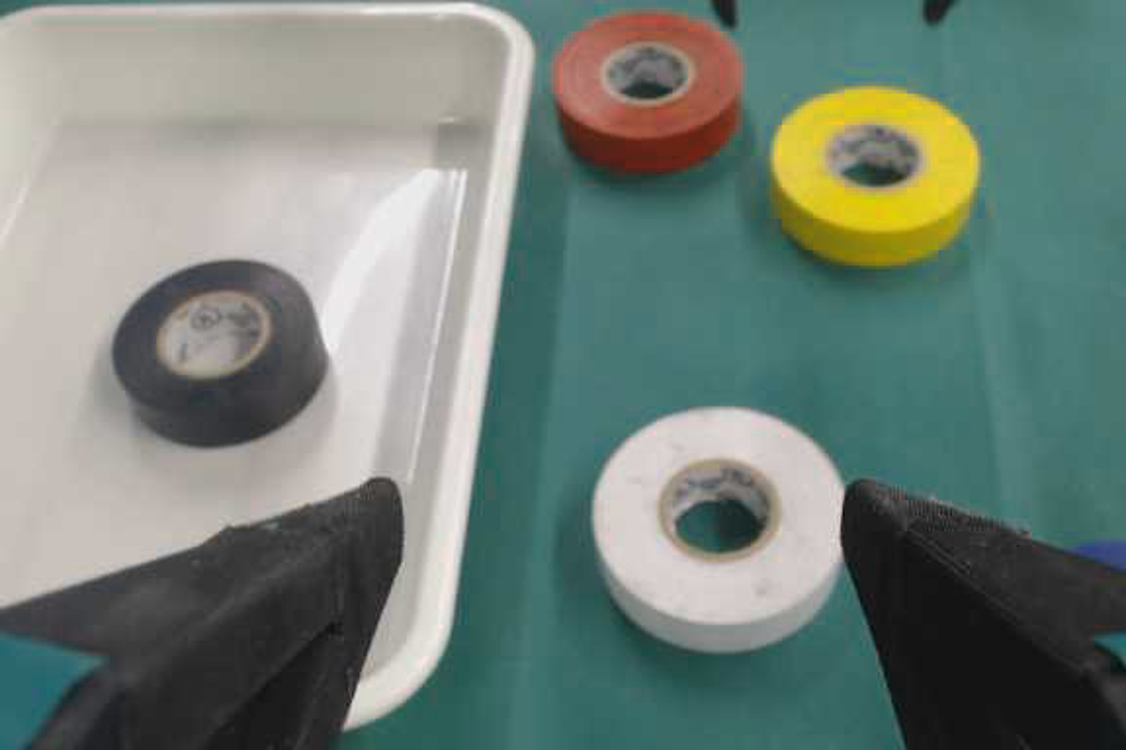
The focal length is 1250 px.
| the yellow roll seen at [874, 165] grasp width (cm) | 7.3 |
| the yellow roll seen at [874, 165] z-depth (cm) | 47.2 |
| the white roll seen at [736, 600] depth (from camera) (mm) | 354 |
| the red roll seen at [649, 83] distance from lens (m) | 0.494 |
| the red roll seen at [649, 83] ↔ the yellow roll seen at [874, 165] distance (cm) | 9.5 |
